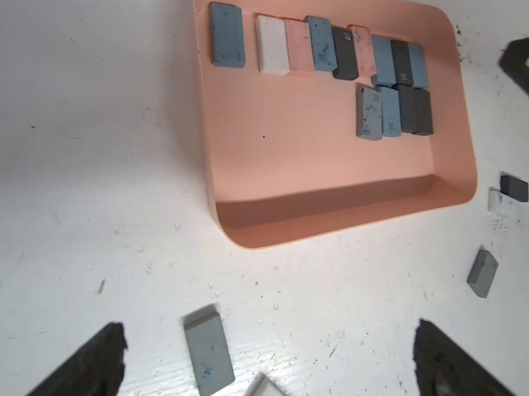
1. Relative to the gripper's fingertips, which is farther away, the grey-blue eraser at [226, 14] or the grey eraser at [482, 273]?
The grey eraser
2. Is the pink eraser at [300, 49] to the right of the tool center point of the end effector? Reply YES or NO.
YES
3. Does the straight-line distance between the gripper's fingertips and the off-white eraser at [270, 27] exceed 0.18 metres? Reply YES or NO.
YES
4. Which is it in the photo: is the grey eraser at [482, 273] up or down from the pink eraser at [300, 49]?
Down
